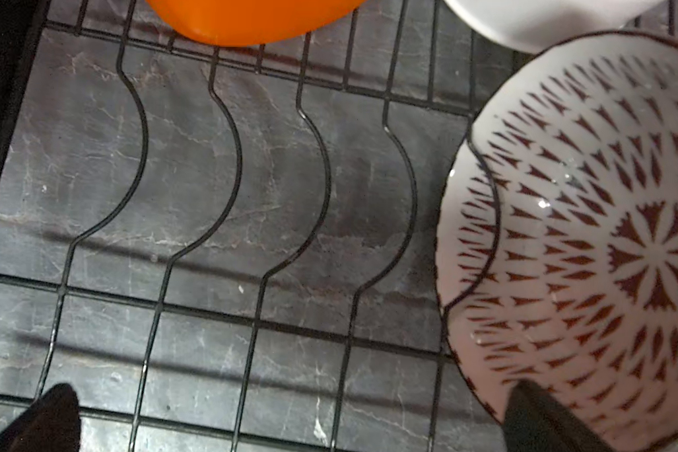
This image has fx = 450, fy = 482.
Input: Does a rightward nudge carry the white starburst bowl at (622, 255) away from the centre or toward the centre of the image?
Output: Away from the centre.
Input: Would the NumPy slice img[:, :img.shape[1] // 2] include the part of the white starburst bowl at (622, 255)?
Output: No.
